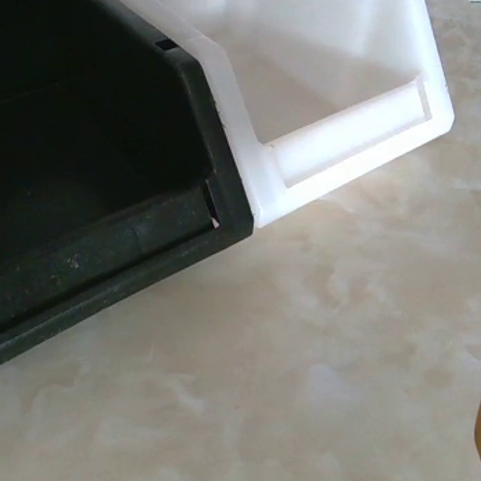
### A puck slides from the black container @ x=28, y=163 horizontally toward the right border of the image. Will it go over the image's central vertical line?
yes

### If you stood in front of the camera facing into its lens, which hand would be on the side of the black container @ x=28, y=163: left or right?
right

